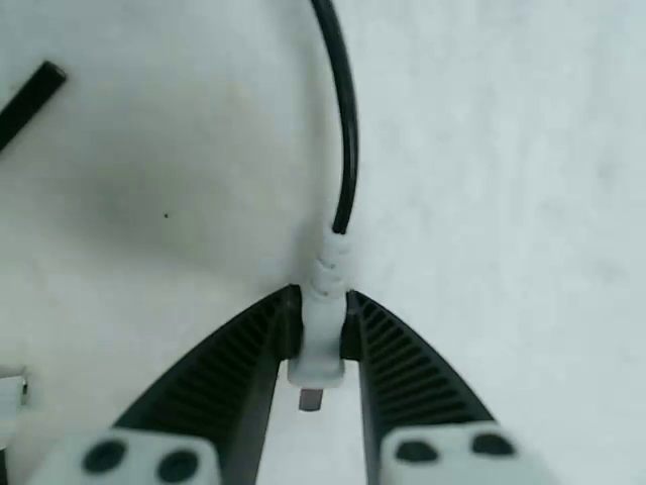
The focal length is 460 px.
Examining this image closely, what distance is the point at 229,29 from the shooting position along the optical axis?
0.315 ft

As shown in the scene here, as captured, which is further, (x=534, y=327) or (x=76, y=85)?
(x=534, y=327)

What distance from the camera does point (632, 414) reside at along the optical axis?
151 mm

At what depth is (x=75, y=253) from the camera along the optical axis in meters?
0.129

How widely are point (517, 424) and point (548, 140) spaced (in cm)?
10.0

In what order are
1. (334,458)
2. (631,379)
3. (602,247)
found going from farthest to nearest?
1. (334,458)
2. (631,379)
3. (602,247)

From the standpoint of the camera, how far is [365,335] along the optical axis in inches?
4.29

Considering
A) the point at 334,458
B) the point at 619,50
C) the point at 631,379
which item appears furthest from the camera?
the point at 334,458

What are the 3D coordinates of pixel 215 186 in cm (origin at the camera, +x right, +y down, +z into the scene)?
(-2.5, -1.2, 11.4)

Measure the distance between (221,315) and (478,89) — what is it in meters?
0.092

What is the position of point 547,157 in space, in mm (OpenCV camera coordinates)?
(54, -19, 108)

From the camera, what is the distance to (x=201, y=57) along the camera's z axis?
0.327ft

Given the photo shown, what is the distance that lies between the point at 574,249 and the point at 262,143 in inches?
3.31

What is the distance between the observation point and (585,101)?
10.2 centimetres

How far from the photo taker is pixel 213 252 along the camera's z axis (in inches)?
4.91

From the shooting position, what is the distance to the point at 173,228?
121 mm

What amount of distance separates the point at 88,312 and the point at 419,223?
102mm

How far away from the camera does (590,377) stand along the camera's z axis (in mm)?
142

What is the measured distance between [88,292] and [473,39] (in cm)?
12.2

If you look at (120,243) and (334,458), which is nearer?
(120,243)

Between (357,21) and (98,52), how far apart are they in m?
0.057

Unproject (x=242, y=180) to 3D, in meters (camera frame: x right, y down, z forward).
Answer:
(-0.018, -0.014, 0.113)

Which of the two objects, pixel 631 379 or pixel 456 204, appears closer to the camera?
pixel 456 204
